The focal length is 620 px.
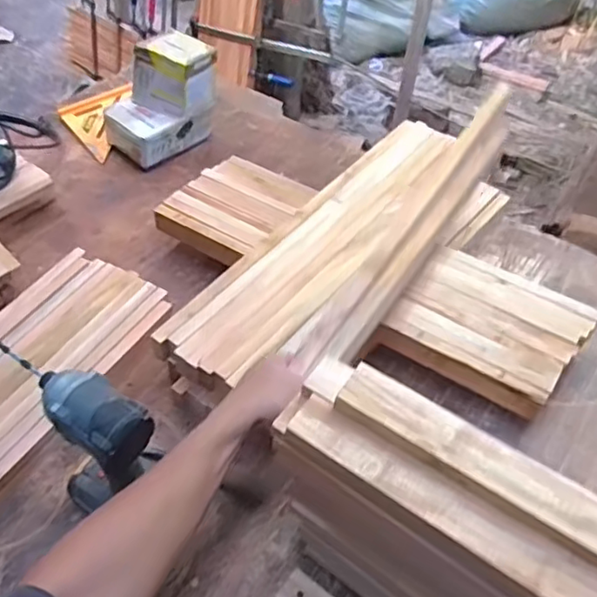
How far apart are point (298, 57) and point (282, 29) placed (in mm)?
144

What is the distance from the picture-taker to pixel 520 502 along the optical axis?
1.497 ft

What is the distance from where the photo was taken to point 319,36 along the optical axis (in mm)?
2609

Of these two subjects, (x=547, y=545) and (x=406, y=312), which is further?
(x=406, y=312)

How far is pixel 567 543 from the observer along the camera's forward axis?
0.458 metres

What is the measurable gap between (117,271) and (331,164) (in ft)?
1.649

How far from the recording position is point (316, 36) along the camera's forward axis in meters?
2.567

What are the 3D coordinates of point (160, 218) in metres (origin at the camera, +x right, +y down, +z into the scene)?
(-0.222, -0.128, 0.966)

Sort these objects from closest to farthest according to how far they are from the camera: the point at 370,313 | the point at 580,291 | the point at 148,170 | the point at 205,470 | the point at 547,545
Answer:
the point at 547,545 → the point at 205,470 → the point at 370,313 → the point at 580,291 → the point at 148,170

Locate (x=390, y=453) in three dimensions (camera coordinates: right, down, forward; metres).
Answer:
(0.069, 0.121, 0.490)

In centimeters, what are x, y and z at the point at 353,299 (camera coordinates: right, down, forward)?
(5.8, 0.1, 68.3)

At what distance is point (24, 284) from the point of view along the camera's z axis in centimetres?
90.7

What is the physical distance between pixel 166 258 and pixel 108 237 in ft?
0.369

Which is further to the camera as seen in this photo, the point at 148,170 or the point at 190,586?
the point at 148,170

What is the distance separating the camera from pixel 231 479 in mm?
752

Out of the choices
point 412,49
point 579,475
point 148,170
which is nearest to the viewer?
point 579,475

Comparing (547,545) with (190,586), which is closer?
(547,545)

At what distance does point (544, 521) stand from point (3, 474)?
1.831 ft

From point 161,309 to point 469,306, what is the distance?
0.422 m

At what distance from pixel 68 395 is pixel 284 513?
32.0cm

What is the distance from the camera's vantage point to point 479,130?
87.3 cm

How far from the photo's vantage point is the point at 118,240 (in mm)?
1015

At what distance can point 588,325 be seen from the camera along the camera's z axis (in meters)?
0.855
